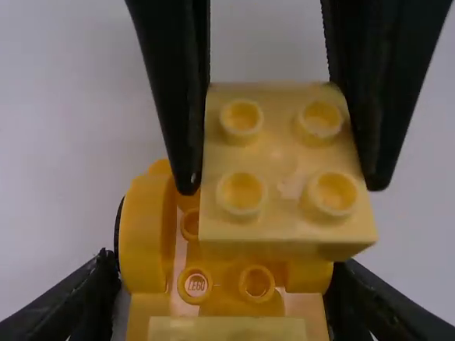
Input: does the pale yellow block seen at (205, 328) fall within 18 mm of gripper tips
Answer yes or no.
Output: No.
